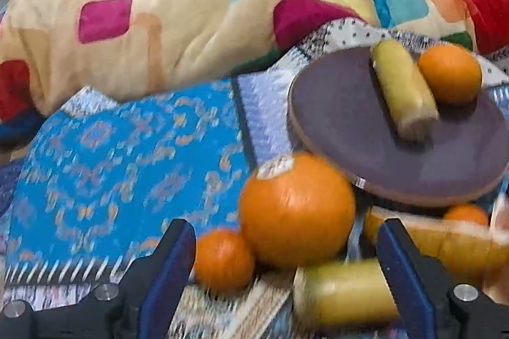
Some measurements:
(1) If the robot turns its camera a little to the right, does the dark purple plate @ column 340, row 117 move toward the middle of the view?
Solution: Yes.
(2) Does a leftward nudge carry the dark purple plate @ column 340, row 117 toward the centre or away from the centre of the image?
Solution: Toward the centre.
